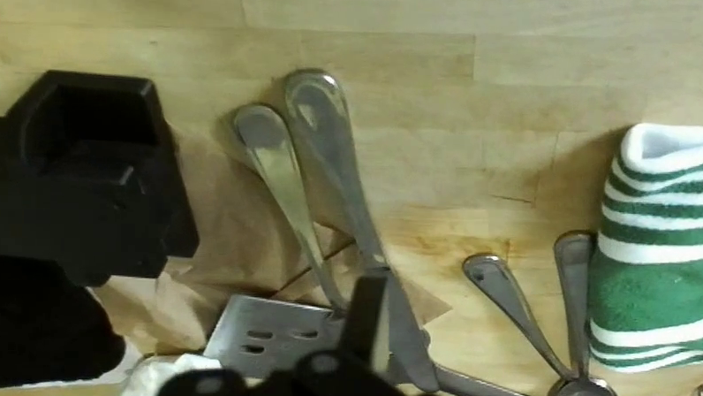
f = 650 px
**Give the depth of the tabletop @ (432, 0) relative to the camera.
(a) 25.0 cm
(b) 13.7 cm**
(a)

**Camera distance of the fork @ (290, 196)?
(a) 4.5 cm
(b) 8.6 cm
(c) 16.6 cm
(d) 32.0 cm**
(d)

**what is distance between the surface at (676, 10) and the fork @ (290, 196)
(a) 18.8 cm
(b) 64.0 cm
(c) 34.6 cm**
(a)

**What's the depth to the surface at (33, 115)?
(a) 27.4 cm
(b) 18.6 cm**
(a)

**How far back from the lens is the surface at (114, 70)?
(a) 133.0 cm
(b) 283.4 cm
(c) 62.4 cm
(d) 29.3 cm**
(d)

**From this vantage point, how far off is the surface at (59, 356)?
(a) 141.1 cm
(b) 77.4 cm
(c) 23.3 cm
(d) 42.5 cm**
(d)

